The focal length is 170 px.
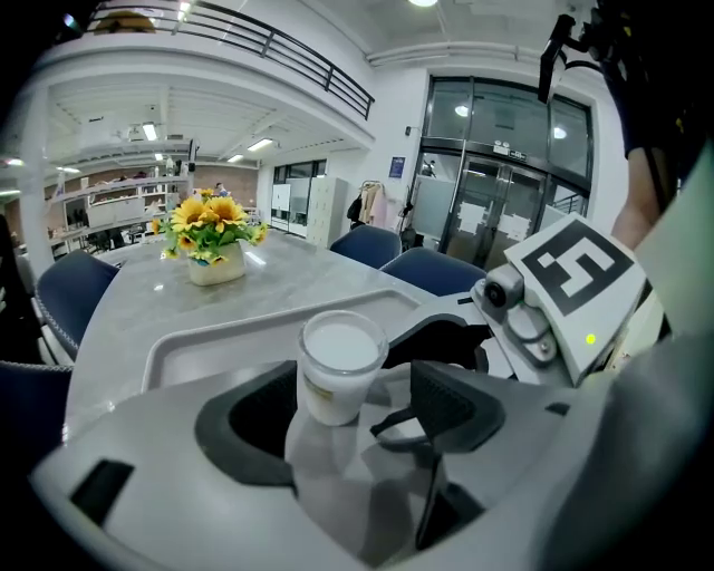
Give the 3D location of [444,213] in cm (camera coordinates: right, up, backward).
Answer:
(179.3, 142.2, -305.1)

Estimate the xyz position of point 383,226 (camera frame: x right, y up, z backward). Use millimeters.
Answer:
(573, 1204, -3454)

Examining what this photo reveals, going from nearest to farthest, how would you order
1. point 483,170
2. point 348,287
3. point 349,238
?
point 348,287
point 349,238
point 483,170

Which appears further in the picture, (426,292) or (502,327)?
(426,292)

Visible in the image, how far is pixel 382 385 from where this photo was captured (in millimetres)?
161

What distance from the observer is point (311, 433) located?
10.7 centimetres

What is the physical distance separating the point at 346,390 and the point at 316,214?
14.452 ft

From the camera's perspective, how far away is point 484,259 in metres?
2.817

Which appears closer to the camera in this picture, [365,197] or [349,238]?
[349,238]

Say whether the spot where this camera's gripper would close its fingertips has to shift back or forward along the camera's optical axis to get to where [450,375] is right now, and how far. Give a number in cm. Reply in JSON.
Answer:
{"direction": "back", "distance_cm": 5.2}

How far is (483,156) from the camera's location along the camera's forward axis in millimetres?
2312

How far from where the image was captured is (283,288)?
324 mm

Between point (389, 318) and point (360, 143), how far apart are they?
4118mm

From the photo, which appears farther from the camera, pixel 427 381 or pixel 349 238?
pixel 349 238

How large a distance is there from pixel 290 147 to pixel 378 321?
18.637 feet

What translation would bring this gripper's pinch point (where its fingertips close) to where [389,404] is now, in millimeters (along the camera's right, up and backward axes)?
(25, -65, -32)

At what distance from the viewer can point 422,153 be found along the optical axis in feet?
9.684

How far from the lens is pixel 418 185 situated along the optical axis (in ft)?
10.439

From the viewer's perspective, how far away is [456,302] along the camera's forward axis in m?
0.127

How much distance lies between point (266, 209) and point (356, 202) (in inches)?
167.20

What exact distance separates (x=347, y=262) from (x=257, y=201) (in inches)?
285.52

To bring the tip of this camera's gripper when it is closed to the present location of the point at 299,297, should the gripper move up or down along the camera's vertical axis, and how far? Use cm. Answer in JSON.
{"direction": "up", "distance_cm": 2.7}

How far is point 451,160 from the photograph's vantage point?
2.696 metres

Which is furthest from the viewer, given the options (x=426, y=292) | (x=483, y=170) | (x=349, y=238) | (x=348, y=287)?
(x=483, y=170)

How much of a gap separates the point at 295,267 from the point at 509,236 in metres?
3.742

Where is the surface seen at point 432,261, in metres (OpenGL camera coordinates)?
(0.245, 0.071, -0.514)

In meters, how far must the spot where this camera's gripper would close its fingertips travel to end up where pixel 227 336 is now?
0.176
